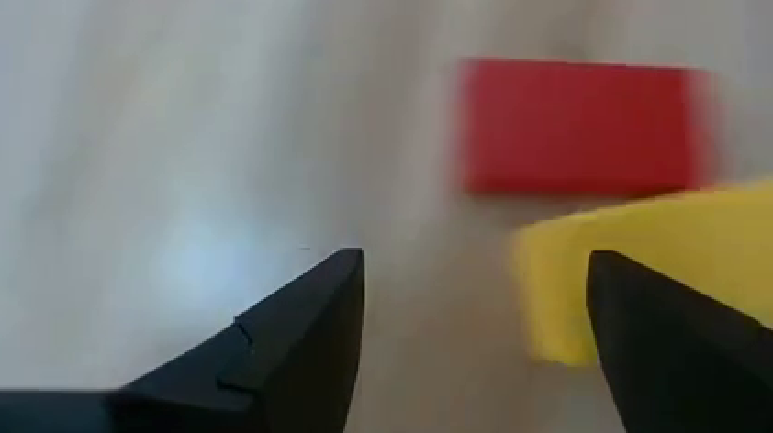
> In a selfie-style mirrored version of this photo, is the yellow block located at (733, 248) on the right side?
No.
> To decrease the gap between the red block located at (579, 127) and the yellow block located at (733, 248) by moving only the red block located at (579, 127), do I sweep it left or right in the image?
Right.
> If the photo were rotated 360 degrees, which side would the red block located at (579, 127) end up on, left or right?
Right.
